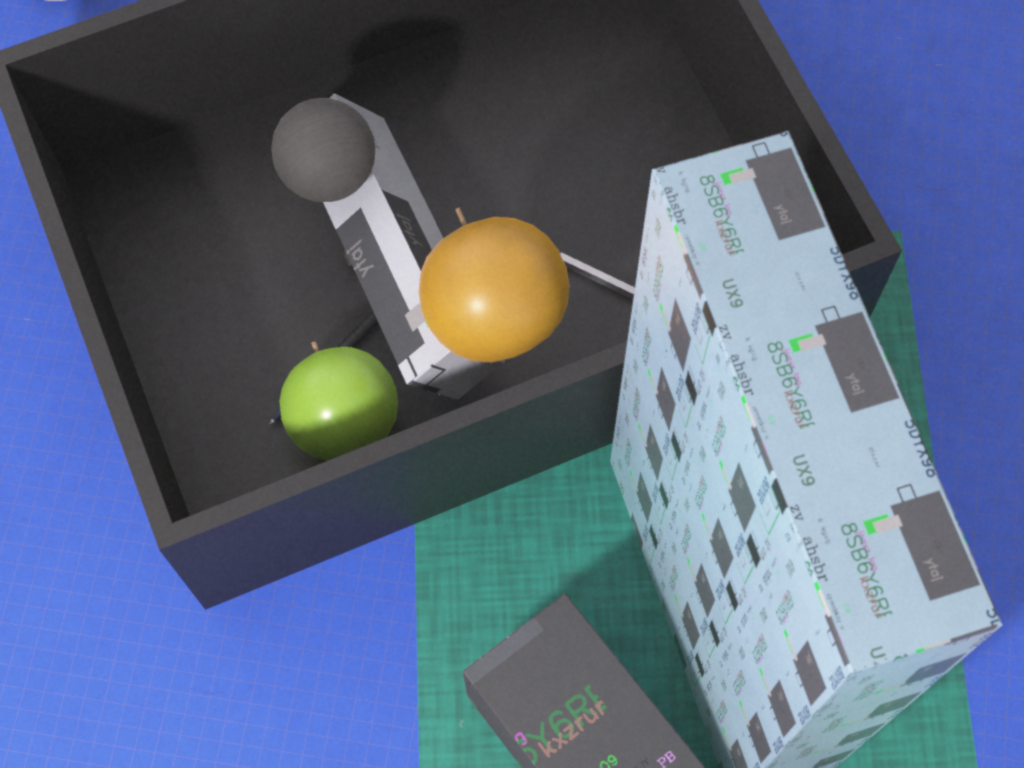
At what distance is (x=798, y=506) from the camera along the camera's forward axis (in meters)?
0.557

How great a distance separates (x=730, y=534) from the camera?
65.9cm

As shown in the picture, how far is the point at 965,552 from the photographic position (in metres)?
0.551

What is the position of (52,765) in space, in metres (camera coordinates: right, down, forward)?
(-0.242, 0.201, 0.860)

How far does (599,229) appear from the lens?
969 millimetres

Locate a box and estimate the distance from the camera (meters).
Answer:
[781,472], 0.562 meters

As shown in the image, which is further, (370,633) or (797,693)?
(370,633)

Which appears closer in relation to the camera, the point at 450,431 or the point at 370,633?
the point at 450,431

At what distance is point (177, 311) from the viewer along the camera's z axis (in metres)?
0.952

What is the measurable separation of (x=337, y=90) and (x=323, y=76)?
0.014 meters

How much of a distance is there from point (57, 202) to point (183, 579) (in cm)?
21.1

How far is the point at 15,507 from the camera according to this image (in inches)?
35.93

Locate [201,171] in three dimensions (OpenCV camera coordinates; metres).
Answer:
(-0.188, -0.129, 0.986)

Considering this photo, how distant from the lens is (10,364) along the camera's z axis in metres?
0.945

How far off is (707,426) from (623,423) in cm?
19.5

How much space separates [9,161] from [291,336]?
21.4 centimetres

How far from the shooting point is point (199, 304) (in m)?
0.954

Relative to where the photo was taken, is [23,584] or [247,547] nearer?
[247,547]
